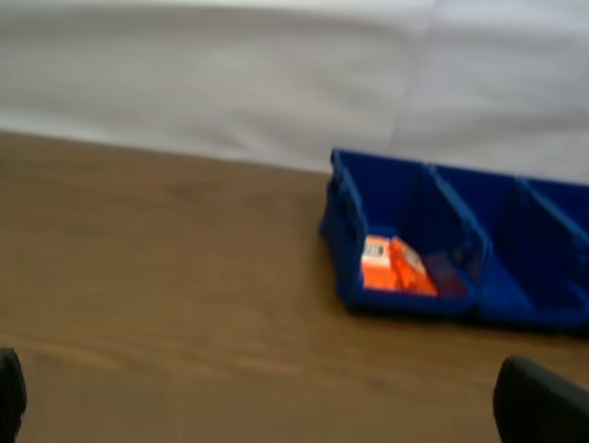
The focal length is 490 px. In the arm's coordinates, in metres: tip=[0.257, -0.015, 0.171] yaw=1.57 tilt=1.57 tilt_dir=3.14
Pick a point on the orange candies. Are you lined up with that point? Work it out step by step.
Orange candies: at (399, 266)
Spot straight below the gripper: below the picture
Error right in the picture ≈ 0.133 m
Error up in the picture ≈ 0.278 m
Picture right, in the arm's axes = (cos(yaw), sin(yaw)) = (cos(1.57), sin(1.57)) = (0.001, 1.000)
Picture up, in the arm's axes = (-sin(yaw), cos(yaw)) = (-1.000, 0.001)
Move = error right × picture right + error up × picture up = 0.133 × (0.001, 1.000) + 0.278 × (-1.000, 0.001) = (-0.278, 0.133) m
Target = tip + move = (0.257, -0.015) + (-0.278, 0.133) = (-0.021, 0.118) m
Distance to move = √((-0.278)² + 0.133²) = 0.308 m
Lined up (within 0.02 m)? 0.308 ≥ 0.02, so no
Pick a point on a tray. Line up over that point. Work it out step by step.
Tray: at (562, 294)
Spot straight below the gripper: below the picture
Error right in the picture ≈ 0.272 m
Error up in the picture ≈ 0.275 m
Picture right, in the arm's axes = (cos(yaw), sin(yaw)) = (cos(1.57), sin(1.57)) = (0.001, 1.000)
Picture up, in the arm's axes = (-sin(yaw), cos(yaw)) = (-1.000, 0.001)
Move = error right × picture right + error up × picture up = 0.272 × (0.001, 1.000) + 0.275 × (-1.000, 0.001) = (-0.275, 0.272) m
Target = tip + move = (0.257, -0.015) + (-0.275, 0.272) = (-0.018, 0.257) m
Distance to move = √((-0.275)² + 0.272²) = 0.387 m
Lined up before the move (within 0.02 m)? 0.387 ≥ 0.02, so no
